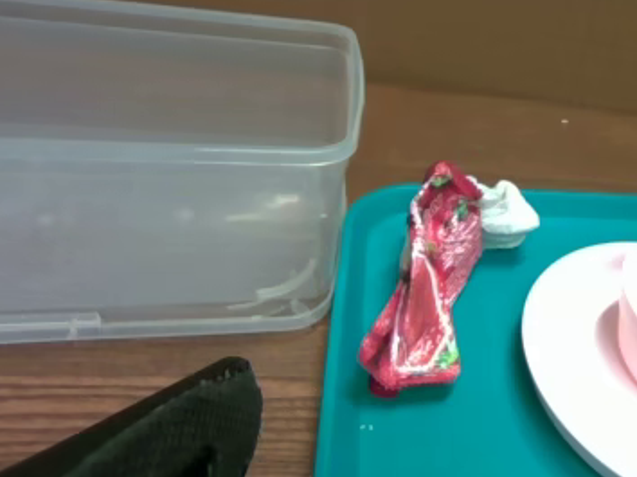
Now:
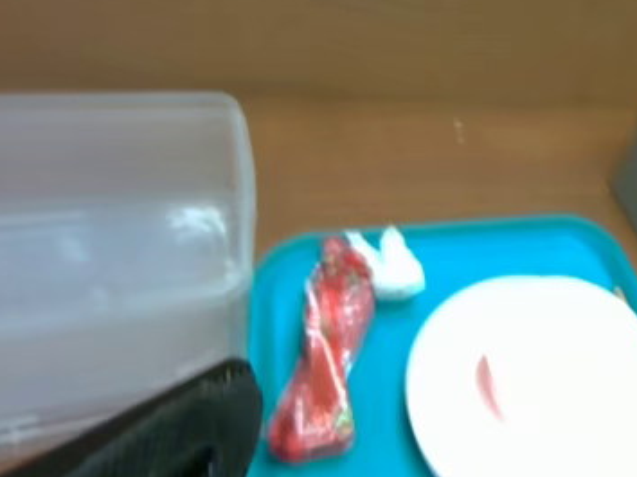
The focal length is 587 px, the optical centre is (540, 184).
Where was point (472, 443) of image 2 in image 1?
[602, 407]
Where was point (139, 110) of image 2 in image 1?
[256, 24]
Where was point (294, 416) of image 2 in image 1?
[390, 347]
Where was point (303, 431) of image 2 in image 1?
[398, 367]
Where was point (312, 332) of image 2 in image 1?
[415, 254]
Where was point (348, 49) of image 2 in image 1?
[458, 34]
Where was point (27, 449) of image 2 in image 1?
[85, 345]
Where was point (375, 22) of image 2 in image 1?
[488, 5]
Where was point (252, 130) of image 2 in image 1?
hidden
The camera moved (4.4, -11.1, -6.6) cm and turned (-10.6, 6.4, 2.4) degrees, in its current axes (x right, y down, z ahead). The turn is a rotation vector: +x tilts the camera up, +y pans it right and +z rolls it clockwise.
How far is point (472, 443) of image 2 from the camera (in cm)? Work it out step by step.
Match in image 1: (602, 407)
Lens distortion: small
Corrected for the turn = (602, 407) rotated by (10.6, -6.4, -2.4) degrees = (541, 287)
Shift in y = 287 − 443 = -156 px
Pixels from centre = 287 − 184 = 103 px
Depth = (focal length × move down − pixels from centre × move ahead) / shift = (587 × (-11.1) − 103 × (-6.6)) / (-156) = (-6515.7 − (-679.8)) / (-156) = -5835.9 / (-156) = 37.4 cm
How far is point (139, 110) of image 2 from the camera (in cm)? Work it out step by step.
Match in image 1: (256, 24)
Lens distortion: small
Corrected for the turn = (256, 24) rotated by (10.6, -6.4, -2.4) degrees = (135, -101)
Shift in y = -101 − 110 = -211 px
Pixels from centre = -101 − 184 = -285 px
Depth = (focal length × move down − pixels from centre × move ahead) / shift = (587 × (-11.1) − (-285) × (-6.6)) / (-211) = (-6515.7 − 1881) / (-211) = -8396.7 / (-211) = 39.8 cm
